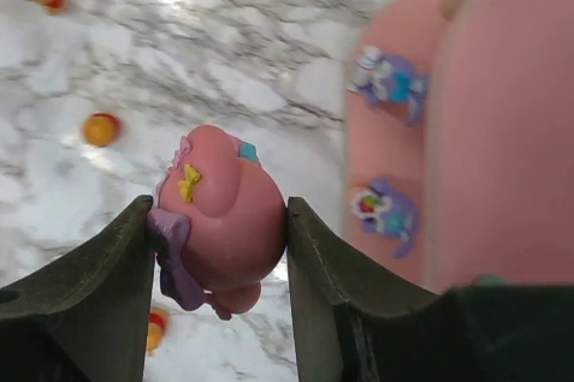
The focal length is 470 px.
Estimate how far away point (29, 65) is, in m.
0.41
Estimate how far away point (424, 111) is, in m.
0.32
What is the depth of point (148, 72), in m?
0.41
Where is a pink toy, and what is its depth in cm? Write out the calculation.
Location: (216, 219)
Opposite edges: (176, 302), (256, 151)
Apparent size = √((256 - 176)² + (302 - 151)²) = 171 px
Physical size ≈ 4.9 cm
Distance from the camera = focal length × physical size / apparent size = 470 × 4.9 / 171 = 13.5 cm
